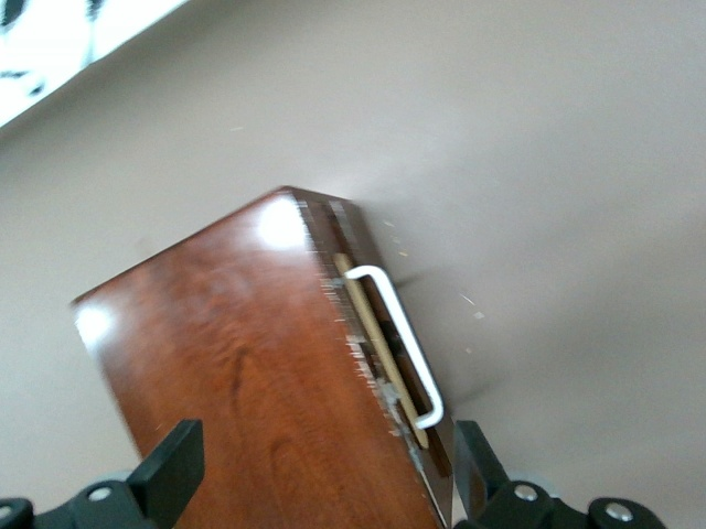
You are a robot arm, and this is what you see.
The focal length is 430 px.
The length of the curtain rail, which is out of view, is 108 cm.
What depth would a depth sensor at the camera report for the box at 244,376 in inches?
It's 15.2 in away.
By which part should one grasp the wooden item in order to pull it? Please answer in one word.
Handle
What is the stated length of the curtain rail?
108 cm
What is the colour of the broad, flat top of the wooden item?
Reddish brown
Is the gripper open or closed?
The gripper is open.
